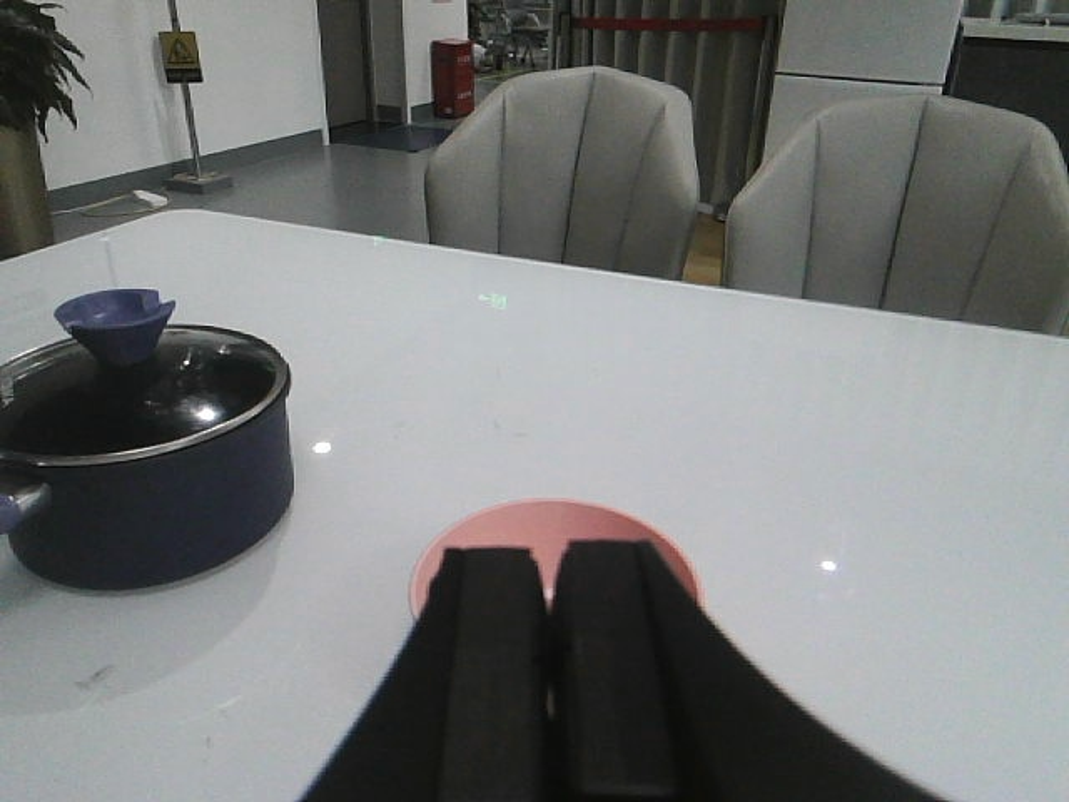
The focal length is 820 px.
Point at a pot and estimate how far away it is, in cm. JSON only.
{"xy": [146, 463], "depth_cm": 41.3}
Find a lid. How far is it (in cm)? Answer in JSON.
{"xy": [72, 408], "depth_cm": 44.2}
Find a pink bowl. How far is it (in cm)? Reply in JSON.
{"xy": [540, 525], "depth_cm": 43.6}
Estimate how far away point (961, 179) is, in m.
1.129
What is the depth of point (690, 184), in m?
1.220
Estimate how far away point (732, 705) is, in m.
0.072
